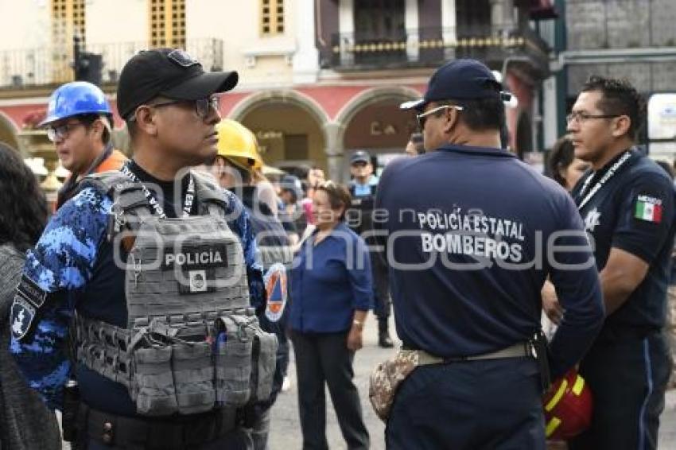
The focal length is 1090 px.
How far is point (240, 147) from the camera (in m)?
5.609
